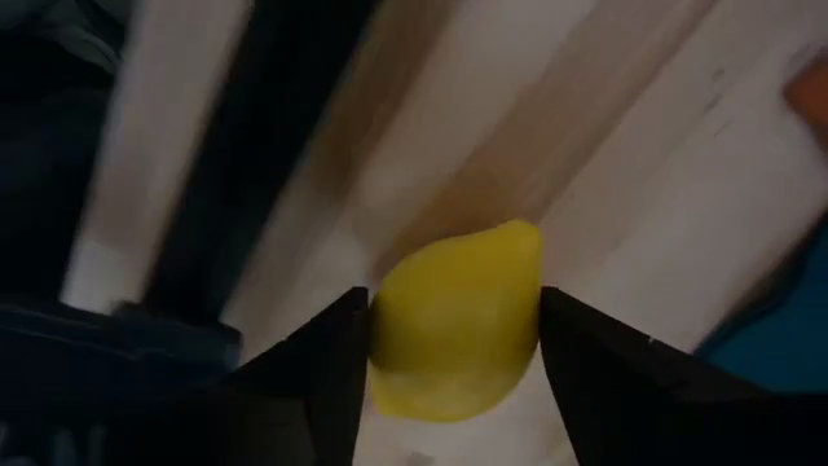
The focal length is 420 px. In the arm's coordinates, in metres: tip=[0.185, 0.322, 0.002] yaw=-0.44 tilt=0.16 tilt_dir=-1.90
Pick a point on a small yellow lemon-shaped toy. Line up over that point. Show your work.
Small yellow lemon-shaped toy: at (456, 321)
Spot straight below the gripper: (455, 310)
Error right in the picture: about -0.002 m
Error up in the picture: about 0.010 m (measured in the arm's xy plane; from this camera angle, the point appears below the landing spot)
Picture right, in the arm's axes = (cos(yaw), sin(yaw)) = (cos(-0.44), sin(-0.44)) = (0.905, -0.426)
Picture up, in the arm's axes = (-sin(yaw), cos(yaw)) = (0.426, 0.905)
Move = error right * picture right + error up * picture up = -0.002 * (0.905, -0.426) + 0.010 * (0.426, 0.905) = (0.002, 0.010) m
Goal = tip + move = (0.185, 0.322) + (0.002, 0.010) = (0.187, 0.332) m
Length of the move = sqrt(0.002^2 + 0.010^2) = 0.010 m
Lined up to begin with (within 0.02 m)? 0.010 < 0.02, so yes
